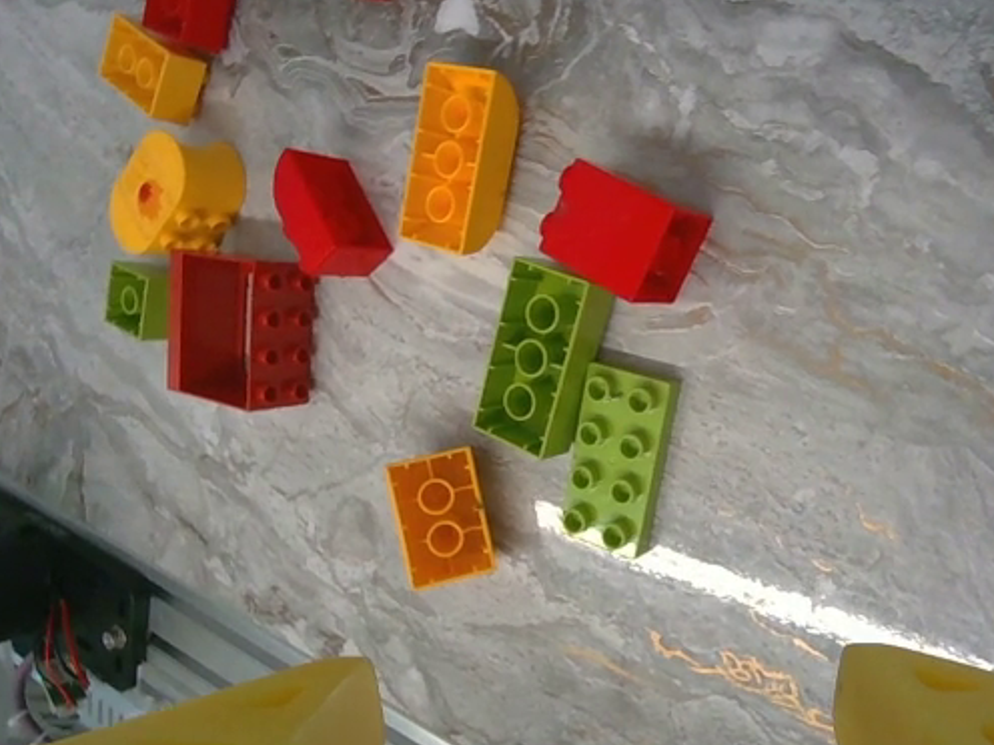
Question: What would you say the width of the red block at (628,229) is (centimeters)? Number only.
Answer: 3.2

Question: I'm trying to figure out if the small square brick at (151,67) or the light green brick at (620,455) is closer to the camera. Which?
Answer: light green brick

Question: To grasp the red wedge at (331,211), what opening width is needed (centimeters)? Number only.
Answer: 3.7

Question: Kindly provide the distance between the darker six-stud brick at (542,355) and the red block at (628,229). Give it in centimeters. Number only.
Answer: 6.3

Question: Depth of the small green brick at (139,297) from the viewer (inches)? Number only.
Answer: 14.9

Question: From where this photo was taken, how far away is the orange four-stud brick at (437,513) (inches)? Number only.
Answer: 11.4

